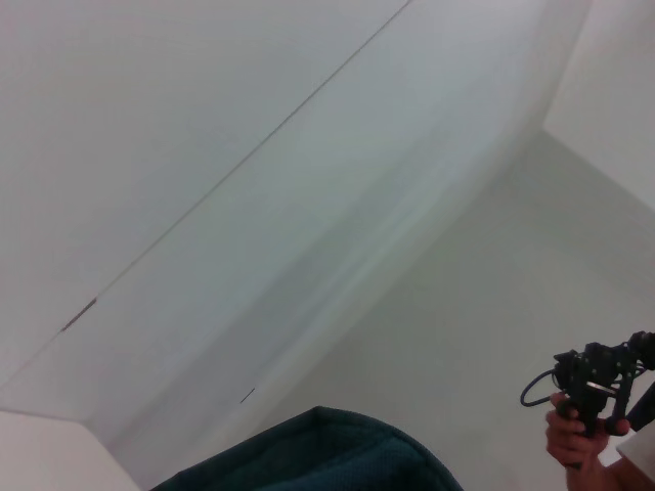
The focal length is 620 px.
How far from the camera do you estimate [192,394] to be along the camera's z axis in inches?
40.00

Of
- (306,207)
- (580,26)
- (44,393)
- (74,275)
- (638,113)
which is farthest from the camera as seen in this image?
(638,113)

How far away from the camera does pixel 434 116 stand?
972mm

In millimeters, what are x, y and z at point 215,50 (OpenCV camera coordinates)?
(-83, -155, 491)

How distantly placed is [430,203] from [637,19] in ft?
2.118

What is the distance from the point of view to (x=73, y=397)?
71.6cm

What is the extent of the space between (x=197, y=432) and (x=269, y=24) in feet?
2.872

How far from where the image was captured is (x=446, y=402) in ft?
5.104

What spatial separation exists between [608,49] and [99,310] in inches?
53.06

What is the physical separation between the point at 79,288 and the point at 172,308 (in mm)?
178

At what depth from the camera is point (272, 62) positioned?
559mm

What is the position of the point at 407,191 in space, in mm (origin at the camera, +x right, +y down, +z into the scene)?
(159, -104, 1142)

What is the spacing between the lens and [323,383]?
1.559 meters

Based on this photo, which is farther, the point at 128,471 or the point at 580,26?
the point at 580,26

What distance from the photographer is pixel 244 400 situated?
1.279m

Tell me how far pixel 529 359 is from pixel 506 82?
760 mm

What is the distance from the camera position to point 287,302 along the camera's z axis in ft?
3.440

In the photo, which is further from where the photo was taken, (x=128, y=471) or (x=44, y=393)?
(x=128, y=471)

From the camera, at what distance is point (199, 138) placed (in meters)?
0.552

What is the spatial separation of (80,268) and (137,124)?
153 mm

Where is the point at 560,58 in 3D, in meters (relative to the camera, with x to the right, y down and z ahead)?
(0.499, -0.397, 1.315)

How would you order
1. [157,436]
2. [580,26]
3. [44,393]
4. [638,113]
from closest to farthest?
[44,393] → [157,436] → [580,26] → [638,113]

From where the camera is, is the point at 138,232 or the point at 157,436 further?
the point at 157,436
